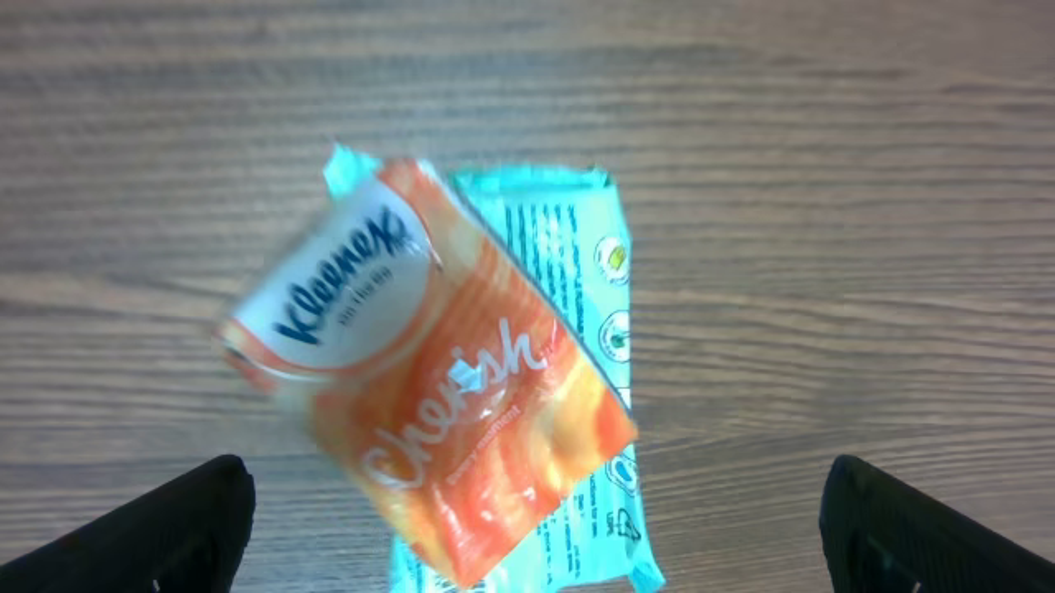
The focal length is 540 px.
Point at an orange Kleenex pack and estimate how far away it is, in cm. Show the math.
Pixel: (398, 331)
Endpoints: (305, 238), (559, 501)
Size in pixels = sqrt((559 - 305)^2 + (501 - 238)^2) = 366 px
True size: about 7.3 cm
Depth = focal length * true size / size in pixels = 540 * 7.3 / 366 = 10.8 cm
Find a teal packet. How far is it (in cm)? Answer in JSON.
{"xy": [548, 206], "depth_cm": 12.9}
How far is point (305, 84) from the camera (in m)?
0.217
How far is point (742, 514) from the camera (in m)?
0.273
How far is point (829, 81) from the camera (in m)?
0.271
